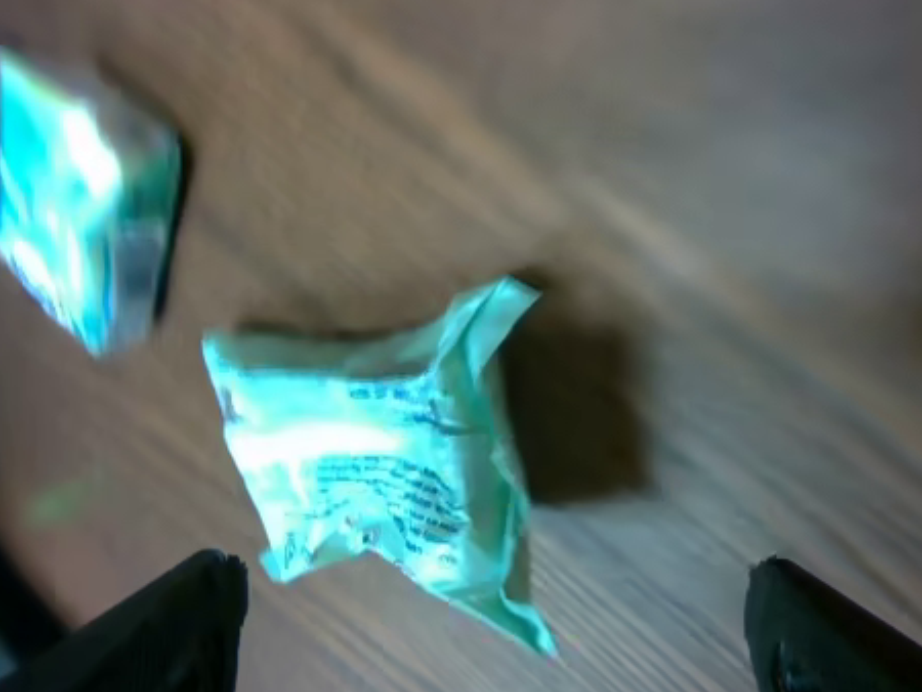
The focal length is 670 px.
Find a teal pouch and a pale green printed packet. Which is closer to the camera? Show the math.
Teal pouch: pixel (89, 152), depth ≈ 17.7 cm
Pale green printed packet: pixel (365, 426), depth ≈ 14.2 cm
Depths: 14.2 < 17.7
Closer: pale green printed packet
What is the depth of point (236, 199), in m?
0.194
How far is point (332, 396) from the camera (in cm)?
14.4
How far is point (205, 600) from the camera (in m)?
0.081
